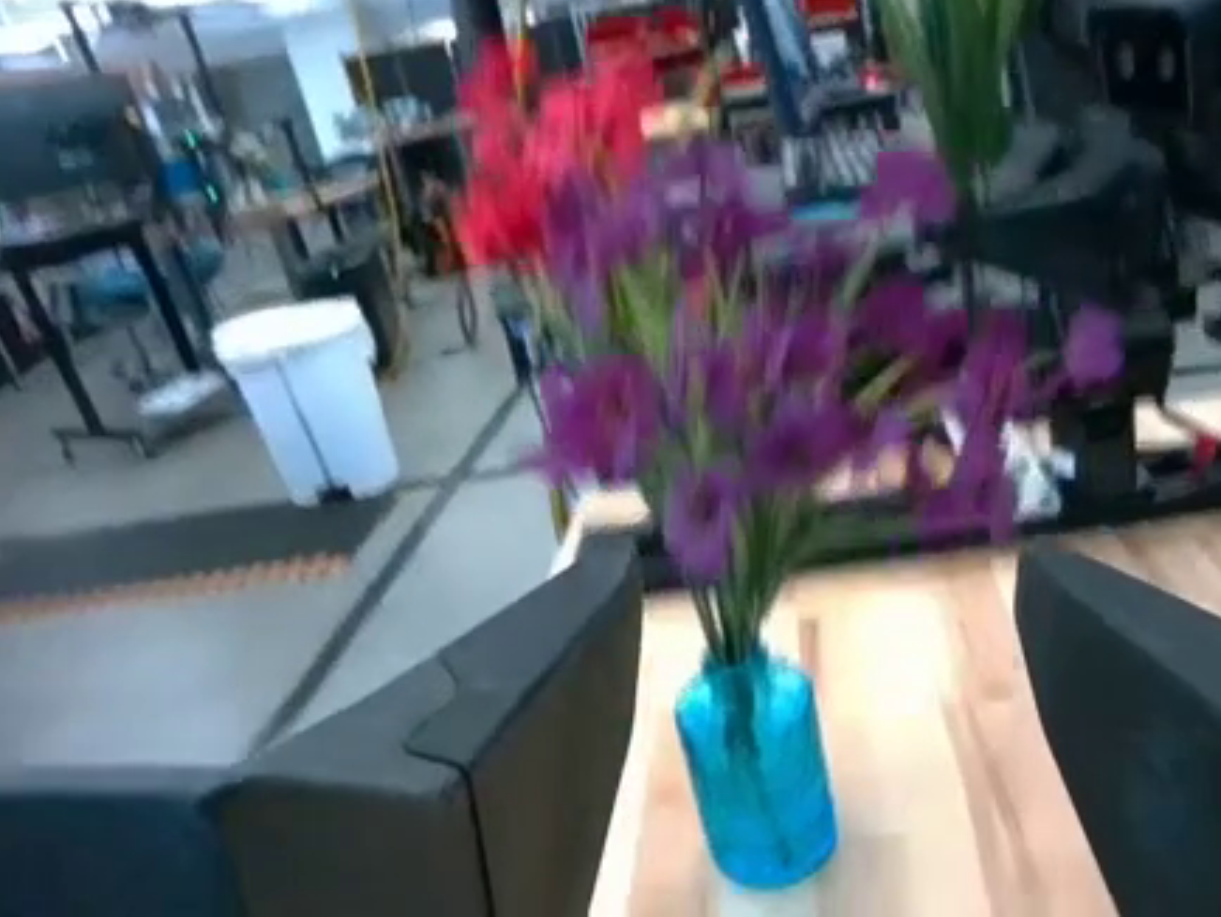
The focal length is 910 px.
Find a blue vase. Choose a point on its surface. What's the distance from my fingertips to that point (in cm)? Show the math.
Where the fingertips would meet: pixel (835, 578), depth ≈ 11.0 cm
Blue vase: pixel (746, 710), depth ≈ 38.5 cm
Ahead = object depth - fingertip depth = 38.5 - 11.0 = 27.5 cm
Right of the fingertips ≈ -1.2 cm
Down from the fingertips ≈ 10.4 cm
Distance = √(ahead² + right² + down²) = √(27.5² + (-1.2)² + 10.4²) = 29.4 cm
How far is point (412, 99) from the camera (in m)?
4.95
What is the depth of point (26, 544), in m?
3.13
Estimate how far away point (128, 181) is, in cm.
358.5
